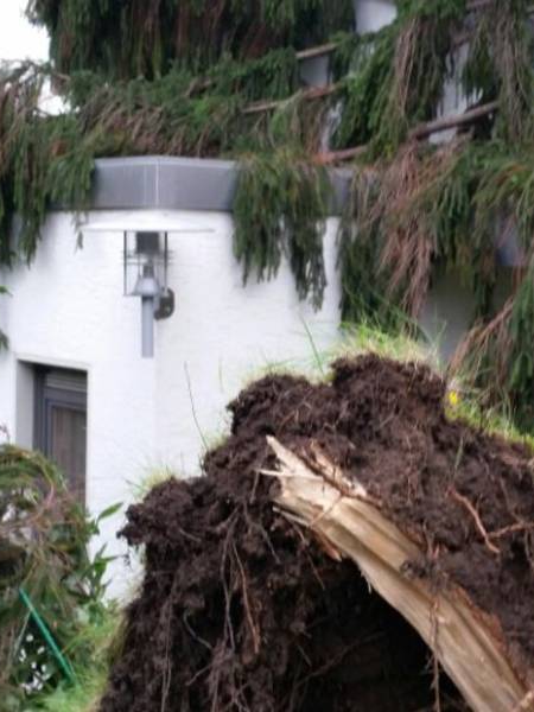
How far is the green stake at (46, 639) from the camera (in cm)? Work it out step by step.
Edges: (20, 587), (74, 683)
Physical size ≈ 36.0 cm
Size in the image = sqrt((74 - 20)^2 + (683 - 587)^2) = 110 px
Focal length ≈ 1290 px
Distance from the camera = focal length * physical size / size in the image = 1290 * 36.0 / 110 = 422.2 cm
